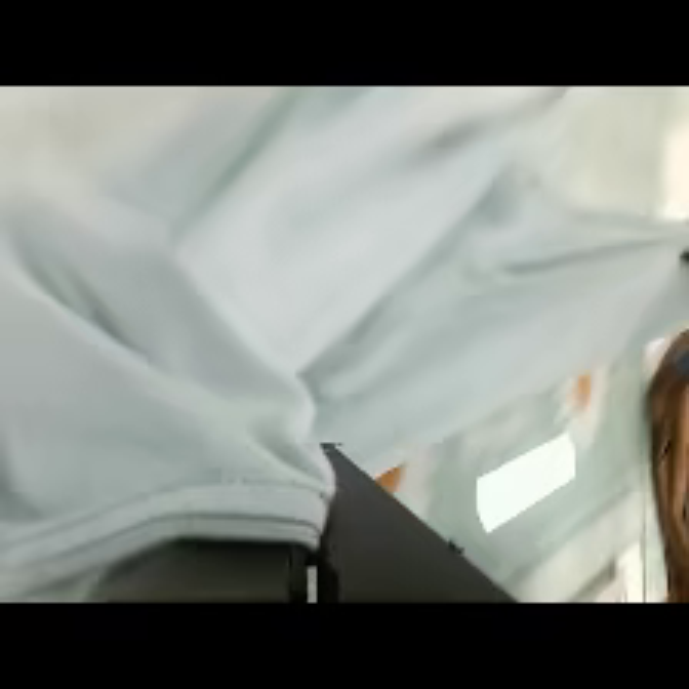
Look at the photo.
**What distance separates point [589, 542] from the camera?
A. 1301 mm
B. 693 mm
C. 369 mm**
B

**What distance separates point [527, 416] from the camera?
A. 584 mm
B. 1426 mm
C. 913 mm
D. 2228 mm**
A

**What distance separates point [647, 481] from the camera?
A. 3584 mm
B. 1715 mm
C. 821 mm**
C

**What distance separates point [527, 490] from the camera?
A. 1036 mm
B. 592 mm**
B

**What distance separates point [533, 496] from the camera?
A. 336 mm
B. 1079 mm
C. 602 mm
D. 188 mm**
C

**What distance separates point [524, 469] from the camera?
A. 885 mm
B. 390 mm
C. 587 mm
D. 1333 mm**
C

